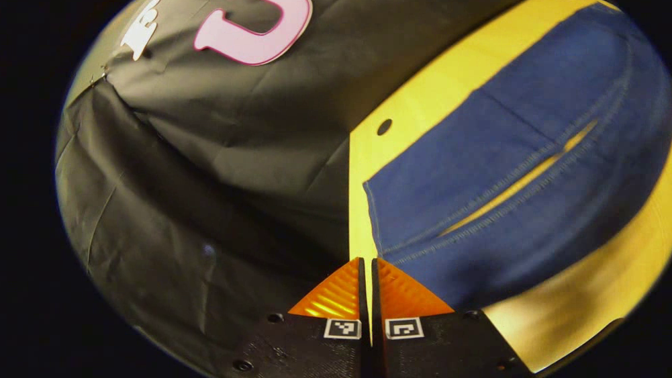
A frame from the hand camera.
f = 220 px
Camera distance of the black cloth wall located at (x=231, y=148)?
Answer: 60.4 cm
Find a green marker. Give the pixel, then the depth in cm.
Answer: not in this picture
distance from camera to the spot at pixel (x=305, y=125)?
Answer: 57.8 cm
